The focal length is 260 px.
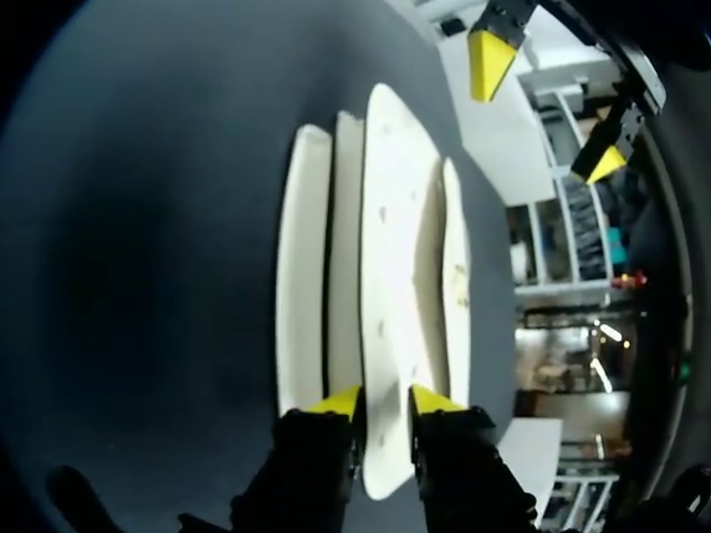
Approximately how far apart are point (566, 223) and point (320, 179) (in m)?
2.648

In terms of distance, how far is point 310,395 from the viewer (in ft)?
0.415

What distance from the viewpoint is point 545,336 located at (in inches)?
118.74

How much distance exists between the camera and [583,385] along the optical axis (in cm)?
240.2

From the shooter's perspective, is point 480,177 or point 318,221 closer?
point 318,221

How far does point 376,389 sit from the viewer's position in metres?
0.093

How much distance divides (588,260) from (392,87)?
2461 millimetres

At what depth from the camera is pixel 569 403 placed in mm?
2490

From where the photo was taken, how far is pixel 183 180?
98 mm

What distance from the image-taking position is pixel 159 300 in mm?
87

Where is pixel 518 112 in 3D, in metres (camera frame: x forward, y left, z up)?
(0.322, -0.260, 0.266)

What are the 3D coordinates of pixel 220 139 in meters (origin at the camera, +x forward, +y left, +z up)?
(0.112, 0.071, 0.066)

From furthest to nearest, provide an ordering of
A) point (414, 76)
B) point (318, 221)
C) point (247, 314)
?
point (414, 76), point (318, 221), point (247, 314)

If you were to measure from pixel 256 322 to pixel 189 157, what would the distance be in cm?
8.7

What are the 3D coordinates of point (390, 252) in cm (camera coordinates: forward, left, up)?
(11.4, -1.5, 0.6)

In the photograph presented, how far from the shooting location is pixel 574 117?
6.603ft

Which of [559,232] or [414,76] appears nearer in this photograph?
[414,76]

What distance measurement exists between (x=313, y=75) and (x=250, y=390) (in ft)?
0.700

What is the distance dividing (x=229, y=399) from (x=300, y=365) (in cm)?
4.1

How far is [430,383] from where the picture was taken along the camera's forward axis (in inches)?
5.12

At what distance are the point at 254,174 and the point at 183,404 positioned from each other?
0.379 feet

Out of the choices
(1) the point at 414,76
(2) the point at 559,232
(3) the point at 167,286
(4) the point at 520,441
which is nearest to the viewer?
(3) the point at 167,286

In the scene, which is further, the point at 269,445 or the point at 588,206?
the point at 588,206
